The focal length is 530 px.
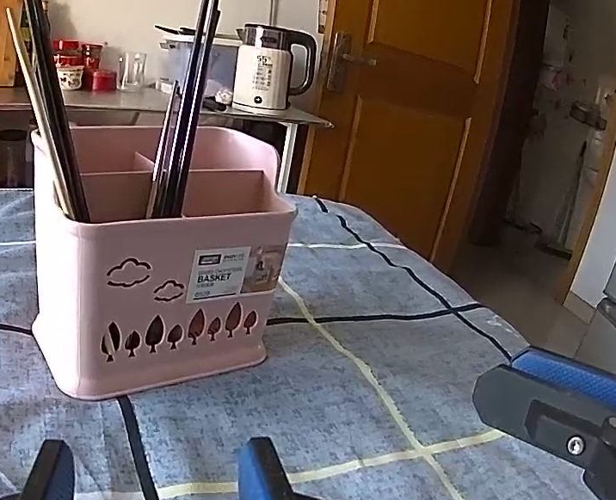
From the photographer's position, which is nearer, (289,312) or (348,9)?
(289,312)

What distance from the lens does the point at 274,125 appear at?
5.211 ft

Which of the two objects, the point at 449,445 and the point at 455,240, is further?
the point at 455,240

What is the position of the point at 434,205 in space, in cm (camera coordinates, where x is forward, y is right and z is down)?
(192.2, 47.1, -16.9)

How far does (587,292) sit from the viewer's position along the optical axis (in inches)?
107.11

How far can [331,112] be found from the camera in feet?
5.096

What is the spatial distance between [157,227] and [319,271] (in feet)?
0.840

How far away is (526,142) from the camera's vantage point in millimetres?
3354

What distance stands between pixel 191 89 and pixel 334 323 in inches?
8.78

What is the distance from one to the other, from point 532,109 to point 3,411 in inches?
142.22

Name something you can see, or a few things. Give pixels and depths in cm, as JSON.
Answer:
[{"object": "pink utensil basket", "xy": [161, 285], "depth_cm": 28.1}, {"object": "wooden door", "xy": [409, 9], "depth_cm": 154.0}, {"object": "kettle", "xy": [267, 68], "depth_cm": 130.3}]

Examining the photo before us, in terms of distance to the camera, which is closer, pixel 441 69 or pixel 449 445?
pixel 449 445

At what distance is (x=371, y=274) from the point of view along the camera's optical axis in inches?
20.52

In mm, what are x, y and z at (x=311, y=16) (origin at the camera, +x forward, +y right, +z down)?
(1774, 55, -826)

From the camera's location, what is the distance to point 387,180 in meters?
1.764

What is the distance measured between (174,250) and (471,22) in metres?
1.740

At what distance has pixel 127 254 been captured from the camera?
0.259 meters

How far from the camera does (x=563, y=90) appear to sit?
340.2cm
